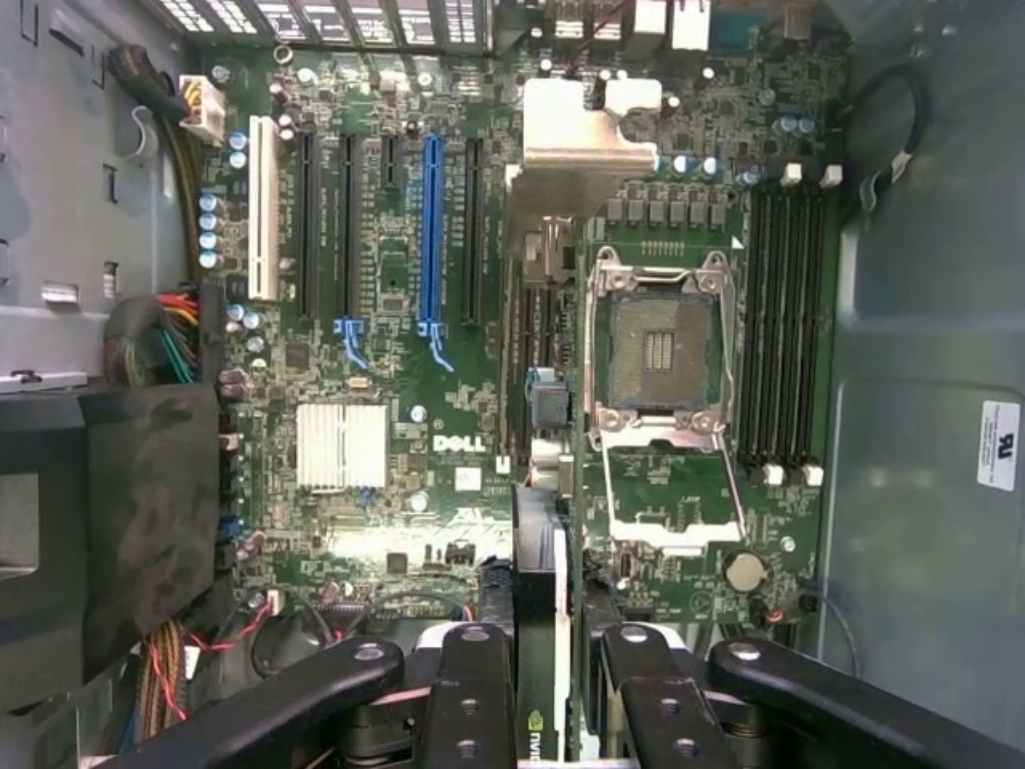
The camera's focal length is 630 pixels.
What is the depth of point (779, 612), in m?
0.32
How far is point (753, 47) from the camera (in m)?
0.31
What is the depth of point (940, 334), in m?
0.25
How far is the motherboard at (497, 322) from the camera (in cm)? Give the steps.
Actual size: about 30.3 cm
Endpoints: (226, 319), (830, 326)
Size in pixels = sqrt((830 - 226)^2 + (326 - 319)^2) = 604 px
Depth = focal length * actual size / size in pixels = 630 * 30.3 / 604 = 31.6 cm
